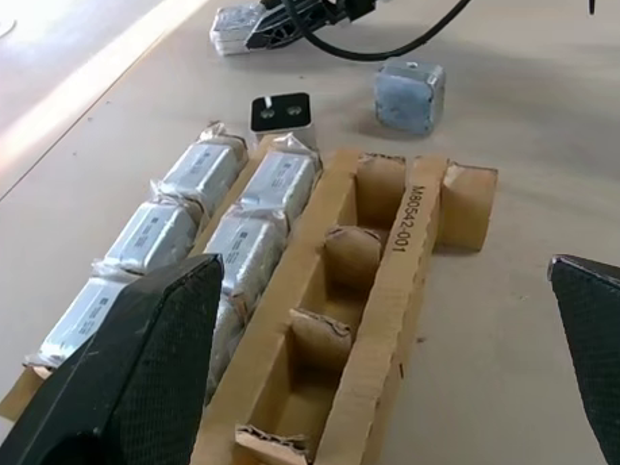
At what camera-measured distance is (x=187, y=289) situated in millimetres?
83

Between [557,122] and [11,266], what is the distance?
331mm

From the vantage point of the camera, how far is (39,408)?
0.06m

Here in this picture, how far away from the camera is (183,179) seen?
0.27 meters

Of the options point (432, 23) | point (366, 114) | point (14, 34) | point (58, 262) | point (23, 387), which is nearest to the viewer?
point (23, 387)

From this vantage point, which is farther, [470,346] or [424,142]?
[424,142]

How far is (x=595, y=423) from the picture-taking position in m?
0.08

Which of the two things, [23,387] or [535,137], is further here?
[535,137]

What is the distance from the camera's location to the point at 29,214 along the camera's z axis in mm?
321

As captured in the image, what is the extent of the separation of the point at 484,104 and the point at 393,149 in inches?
2.90

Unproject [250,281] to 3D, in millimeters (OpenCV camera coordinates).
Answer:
(-24, 21, 221)

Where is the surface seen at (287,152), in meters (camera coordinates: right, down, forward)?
(-0.011, -0.040, 0.270)

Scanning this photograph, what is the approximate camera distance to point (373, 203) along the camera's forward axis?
10.65 inches

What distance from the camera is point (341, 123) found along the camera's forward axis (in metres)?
0.35

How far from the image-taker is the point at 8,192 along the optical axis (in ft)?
1.11

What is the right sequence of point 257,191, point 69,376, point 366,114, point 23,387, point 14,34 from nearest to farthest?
point 69,376 < point 23,387 < point 257,191 < point 366,114 < point 14,34

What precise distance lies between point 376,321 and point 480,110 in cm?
19.5

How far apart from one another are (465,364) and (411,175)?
0.09 m

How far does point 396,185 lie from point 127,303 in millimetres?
201

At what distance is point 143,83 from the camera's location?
0.41 meters

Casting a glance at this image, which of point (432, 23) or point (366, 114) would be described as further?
point (432, 23)

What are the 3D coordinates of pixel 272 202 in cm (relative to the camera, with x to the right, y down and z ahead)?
(-1.7, -1.4, 24.6)

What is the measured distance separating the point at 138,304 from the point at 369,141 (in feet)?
0.91
